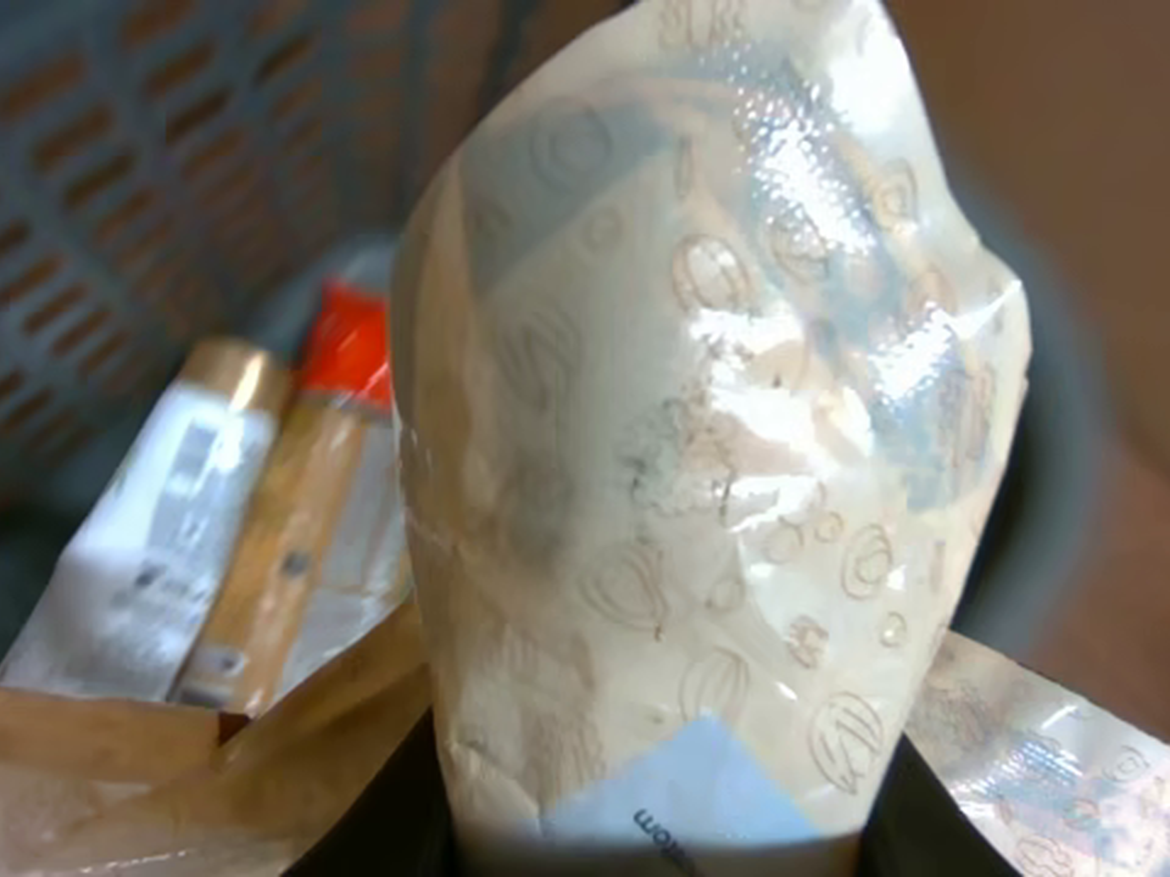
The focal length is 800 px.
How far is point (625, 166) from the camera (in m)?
0.065
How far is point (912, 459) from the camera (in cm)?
7.2
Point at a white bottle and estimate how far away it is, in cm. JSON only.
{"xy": [110, 632], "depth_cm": 32.5}
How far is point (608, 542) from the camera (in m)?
0.064
